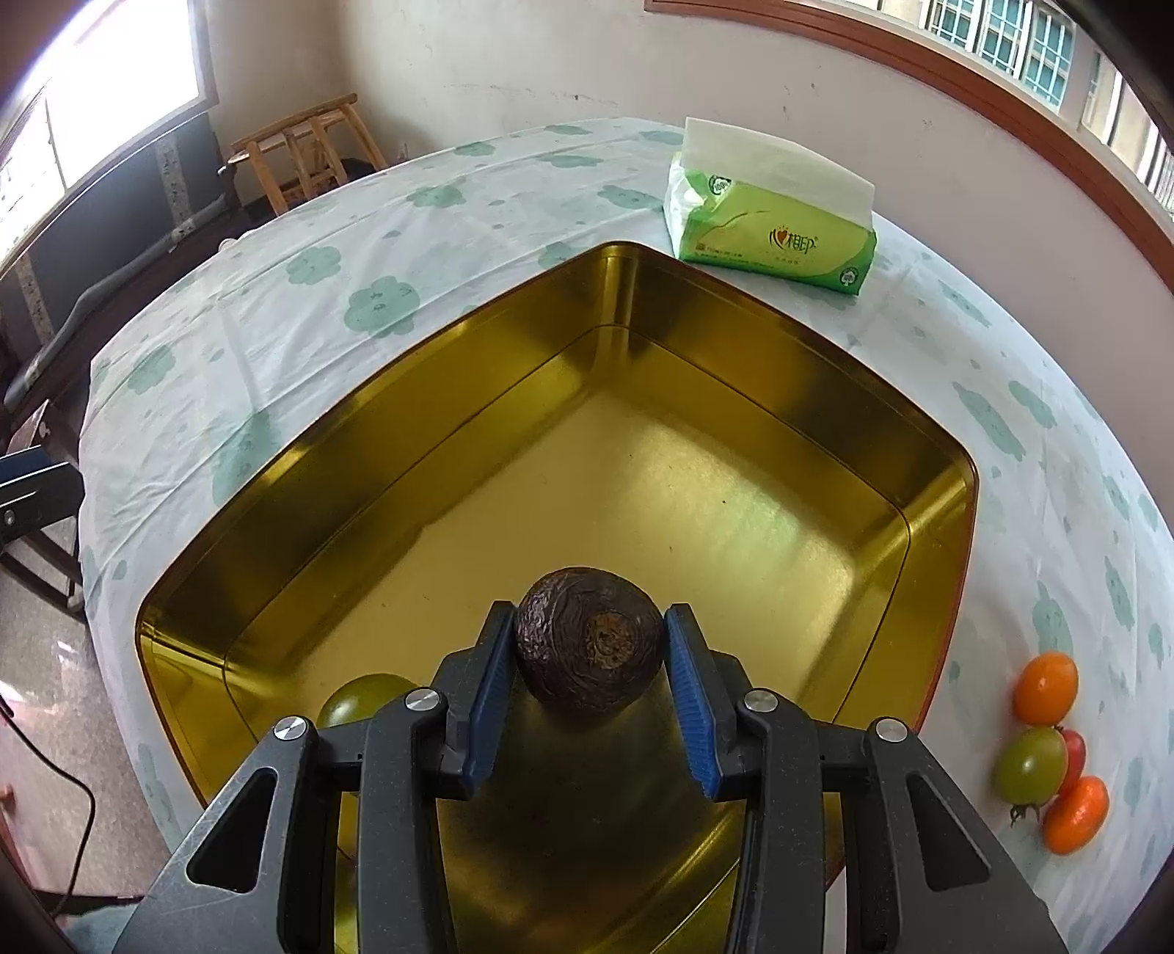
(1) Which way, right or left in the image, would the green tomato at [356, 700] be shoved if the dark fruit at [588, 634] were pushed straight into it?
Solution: Left
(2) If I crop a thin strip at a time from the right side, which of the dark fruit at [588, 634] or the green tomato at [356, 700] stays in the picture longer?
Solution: The green tomato
